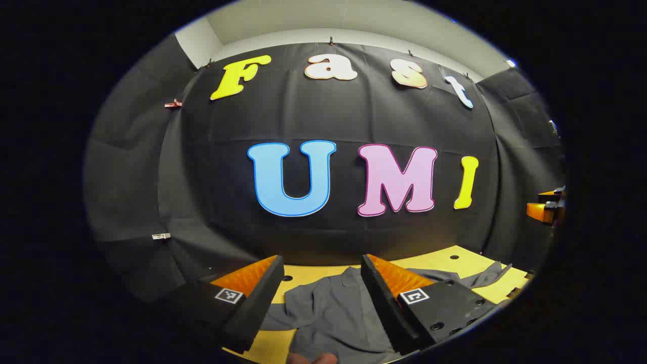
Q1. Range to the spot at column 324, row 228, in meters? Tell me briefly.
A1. Approximately 0.619 meters.

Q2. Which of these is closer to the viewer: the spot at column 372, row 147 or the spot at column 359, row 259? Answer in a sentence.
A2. The closer one is the spot at column 372, row 147.

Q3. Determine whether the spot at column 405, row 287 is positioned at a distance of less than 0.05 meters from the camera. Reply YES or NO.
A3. NO

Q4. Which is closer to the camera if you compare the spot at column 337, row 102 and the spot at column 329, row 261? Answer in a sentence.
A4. Pretty sure it's the spot at column 337, row 102.

